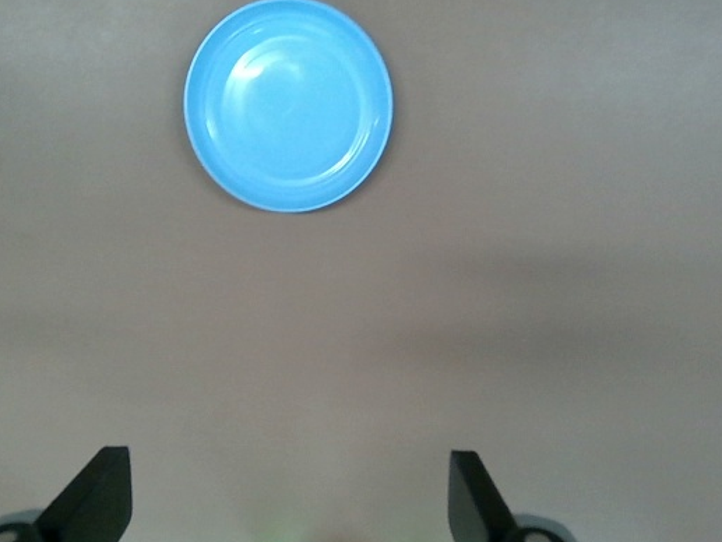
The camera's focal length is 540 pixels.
Q: How far is point [257, 97] from me, looking through this camera?
A: 52 centimetres
Q: What is the distance between the camera and point [356, 190]?
A: 56 centimetres
Q: Estimate depth: point [678, 415].
A: 66 centimetres
Q: Camera-to-point [376, 352] range?
A: 61 centimetres
Q: Distance from point [435, 24] to point [678, 415]?
A: 53 centimetres
Q: distance from camera to point [321, 486]?
A: 66 centimetres
Q: Say the depth of point [435, 24].
A: 52 centimetres
Q: What is the depth value of point [414, 101]?
A: 54 centimetres
